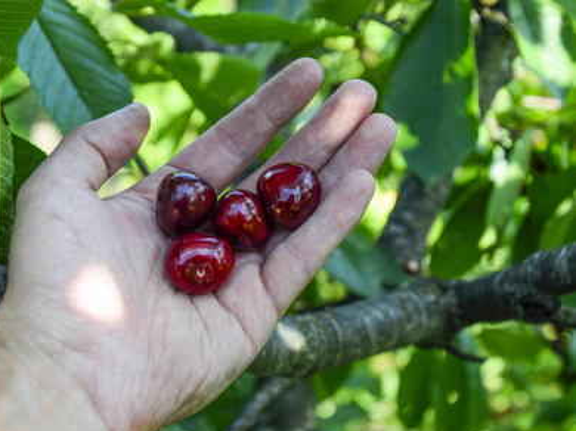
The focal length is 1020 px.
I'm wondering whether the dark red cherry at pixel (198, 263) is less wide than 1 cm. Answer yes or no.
no

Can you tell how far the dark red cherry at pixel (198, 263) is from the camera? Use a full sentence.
The dark red cherry at pixel (198, 263) sits 40.2 cm from the camera.

